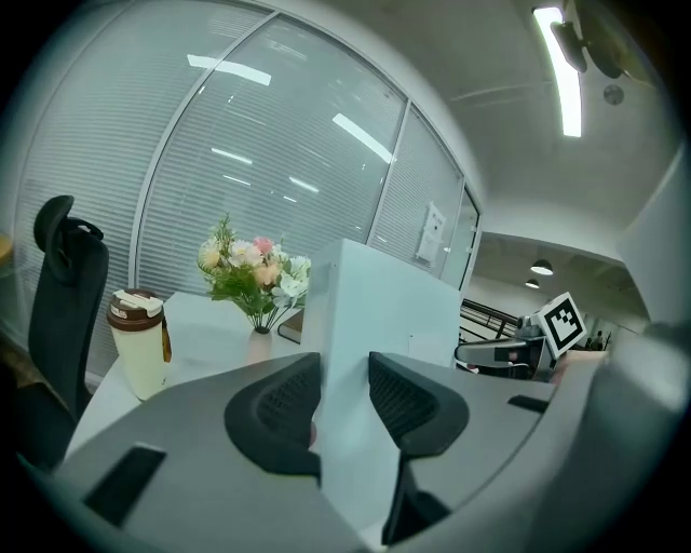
The distance from the camera to pixel (398, 246) is 1.157 m.
The direct distance between pixel (212, 310) and the flat white box at (389, 302) works out to 0.668 m.
Going straight from pixel (439, 201) to pixel (337, 317) covers 1.686 m.
From pixel (429, 203) to pixel (217, 253) it is 1.505 m.
